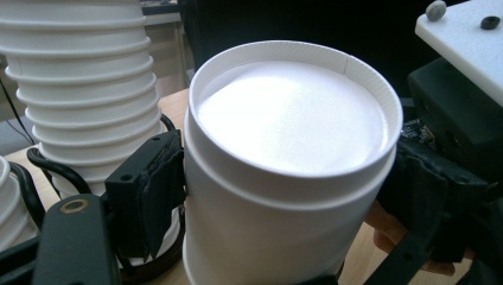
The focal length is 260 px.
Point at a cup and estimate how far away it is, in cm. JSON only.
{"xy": [284, 178], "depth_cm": 5.8}
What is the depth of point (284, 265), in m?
0.076
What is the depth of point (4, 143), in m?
1.382
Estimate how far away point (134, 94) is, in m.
0.170
